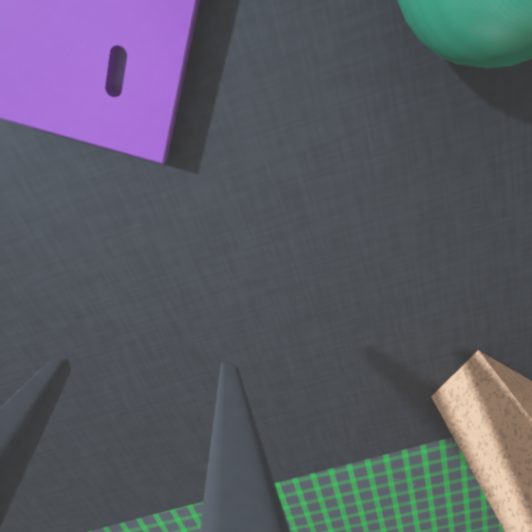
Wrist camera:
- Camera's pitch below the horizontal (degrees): 63
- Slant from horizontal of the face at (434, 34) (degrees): 77
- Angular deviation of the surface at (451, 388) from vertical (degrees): 0
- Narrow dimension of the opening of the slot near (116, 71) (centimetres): 0.5
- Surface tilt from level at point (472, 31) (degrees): 57
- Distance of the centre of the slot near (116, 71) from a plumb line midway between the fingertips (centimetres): 5.3
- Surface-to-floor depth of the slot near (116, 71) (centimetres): 0.6
